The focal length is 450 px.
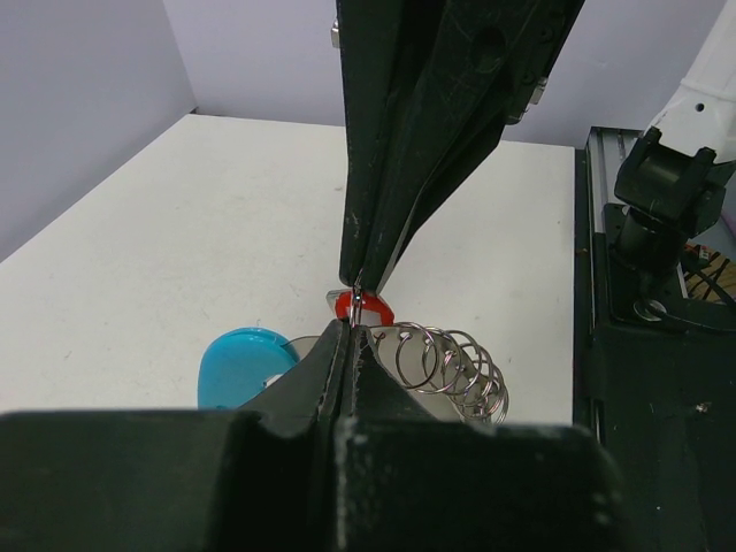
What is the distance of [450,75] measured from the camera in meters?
0.111

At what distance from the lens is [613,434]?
14.61 inches

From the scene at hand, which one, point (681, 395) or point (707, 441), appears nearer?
point (707, 441)

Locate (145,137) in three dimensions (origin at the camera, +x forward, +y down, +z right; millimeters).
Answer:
(806, -258, -396)

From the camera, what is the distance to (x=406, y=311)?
0.480m

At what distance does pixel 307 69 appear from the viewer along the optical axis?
0.791m

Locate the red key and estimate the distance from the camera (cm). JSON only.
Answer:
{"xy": [370, 311], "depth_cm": 15.6}

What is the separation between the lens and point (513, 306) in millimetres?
476

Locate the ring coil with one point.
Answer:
[454, 368]

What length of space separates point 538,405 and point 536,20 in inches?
13.95

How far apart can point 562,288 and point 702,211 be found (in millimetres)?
143

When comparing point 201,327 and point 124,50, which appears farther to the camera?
point 124,50

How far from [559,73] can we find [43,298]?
2.505ft

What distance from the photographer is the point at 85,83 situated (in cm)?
67.9

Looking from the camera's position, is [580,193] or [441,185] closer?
[441,185]

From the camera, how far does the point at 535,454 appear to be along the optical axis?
0.032 meters

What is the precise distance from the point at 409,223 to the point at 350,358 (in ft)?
0.164

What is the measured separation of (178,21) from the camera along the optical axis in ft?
2.640

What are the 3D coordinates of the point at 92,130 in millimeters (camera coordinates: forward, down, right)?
(704, -237, -430)
